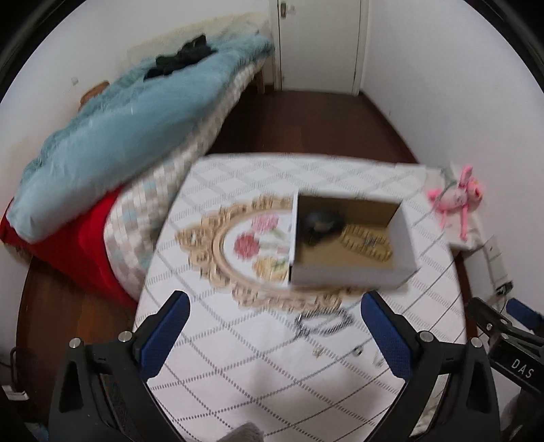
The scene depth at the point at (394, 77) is 104.8 cm.
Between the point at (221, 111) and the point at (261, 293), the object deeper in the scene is the point at (221, 111).
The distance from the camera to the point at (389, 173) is 42.8 cm.
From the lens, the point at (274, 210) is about 37.3 cm away.
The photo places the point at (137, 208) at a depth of 36.6 cm.
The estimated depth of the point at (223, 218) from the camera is 36.8 cm.
